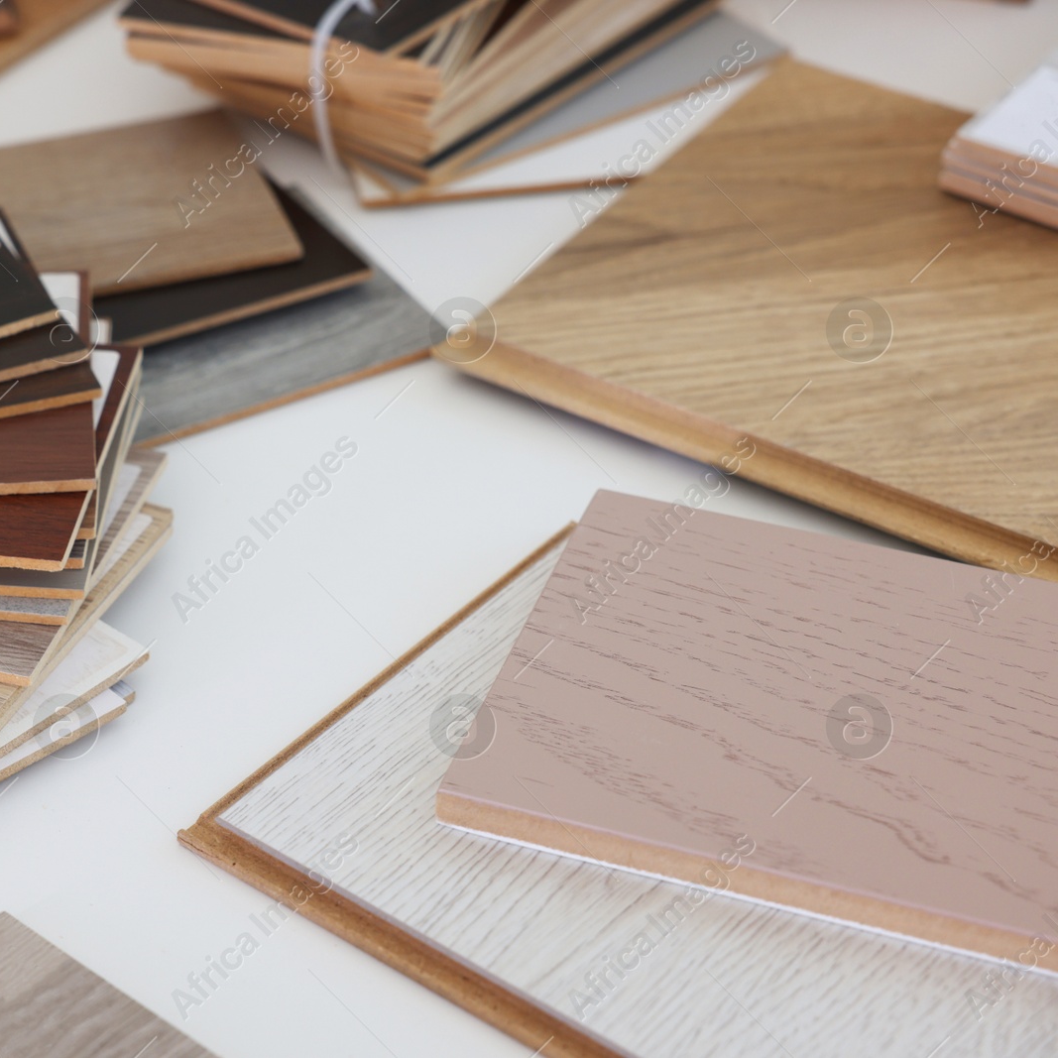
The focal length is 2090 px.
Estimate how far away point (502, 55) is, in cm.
57.2
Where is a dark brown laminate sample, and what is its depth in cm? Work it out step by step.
Position in the image: (237, 286)
Edge pixels: (113, 330), (354, 251)
Span in the image = √((354 - 113)² + (330 - 251)²) = 254 px
Actual span ≈ 6.6 cm
Distance from the camera = focal length · actual span / span in the image = 2090 · 6.6 / 254 = 54.3 cm
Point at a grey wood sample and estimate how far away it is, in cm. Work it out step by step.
Position in the image: (278, 357)
Edge pixels: (145, 402), (423, 309)
Span in the image = √((423 - 145)² + (402 - 309)²) = 293 px
Actual span ≈ 7.6 cm
Distance from the camera = focal length · actual span / span in the image = 2090 · 7.6 / 293 = 54.2 cm
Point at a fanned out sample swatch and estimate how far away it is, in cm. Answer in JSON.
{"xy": [130, 203], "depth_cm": 56.9}
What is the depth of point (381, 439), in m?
0.519
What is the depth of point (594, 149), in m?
0.594
